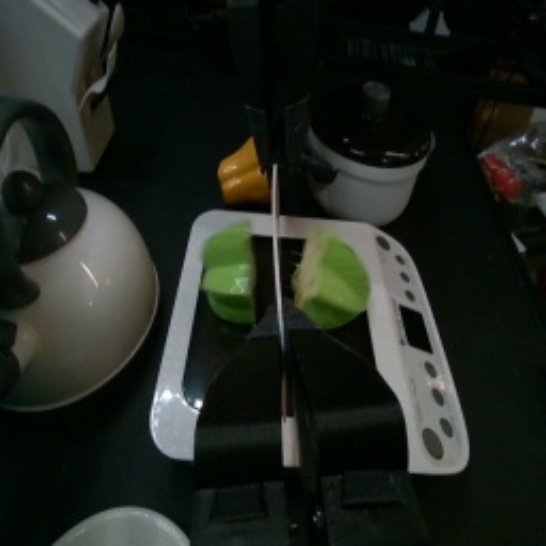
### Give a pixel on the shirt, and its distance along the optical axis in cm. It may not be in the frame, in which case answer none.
none

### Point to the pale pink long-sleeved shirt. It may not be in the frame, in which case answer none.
none

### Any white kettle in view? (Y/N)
Y.

